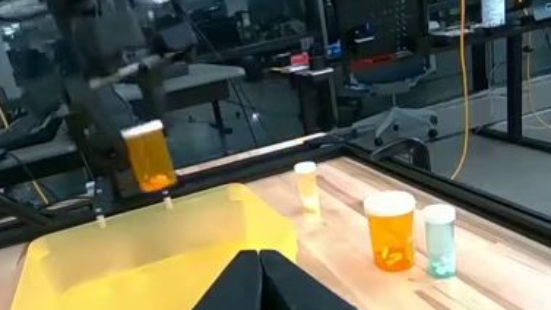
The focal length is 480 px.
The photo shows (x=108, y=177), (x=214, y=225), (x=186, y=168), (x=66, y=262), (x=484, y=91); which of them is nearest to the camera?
(x=66, y=262)

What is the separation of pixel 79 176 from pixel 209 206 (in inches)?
23.46

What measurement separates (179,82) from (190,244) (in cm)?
65.3

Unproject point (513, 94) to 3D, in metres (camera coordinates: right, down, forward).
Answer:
(1.430, -0.360, 3.086)

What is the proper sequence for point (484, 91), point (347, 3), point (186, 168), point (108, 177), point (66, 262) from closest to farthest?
1. point (66, 262)
2. point (108, 177)
3. point (186, 168)
4. point (347, 3)
5. point (484, 91)

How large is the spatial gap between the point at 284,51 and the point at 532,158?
1.812m

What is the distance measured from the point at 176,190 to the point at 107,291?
35.8 cm

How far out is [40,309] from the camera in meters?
0.386

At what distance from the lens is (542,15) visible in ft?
8.998

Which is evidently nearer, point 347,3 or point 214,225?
point 214,225

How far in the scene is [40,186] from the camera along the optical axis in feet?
3.257

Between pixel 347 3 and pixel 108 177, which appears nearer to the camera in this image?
pixel 108 177

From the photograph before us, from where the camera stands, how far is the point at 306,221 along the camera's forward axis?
1.912 feet

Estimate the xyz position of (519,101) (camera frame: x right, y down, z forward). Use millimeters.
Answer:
(1468, -316, 3092)

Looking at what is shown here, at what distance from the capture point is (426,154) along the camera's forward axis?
70.6 cm

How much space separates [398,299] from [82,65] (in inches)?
13.95

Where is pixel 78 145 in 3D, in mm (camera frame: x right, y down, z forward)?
(-437, -22, 1005)

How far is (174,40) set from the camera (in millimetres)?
486

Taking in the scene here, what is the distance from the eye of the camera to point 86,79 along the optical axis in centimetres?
44.0

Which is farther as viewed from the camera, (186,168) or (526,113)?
(526,113)

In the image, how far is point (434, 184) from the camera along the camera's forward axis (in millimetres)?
614

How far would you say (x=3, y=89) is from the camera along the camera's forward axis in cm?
311.6

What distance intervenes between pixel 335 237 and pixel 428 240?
0.124 m
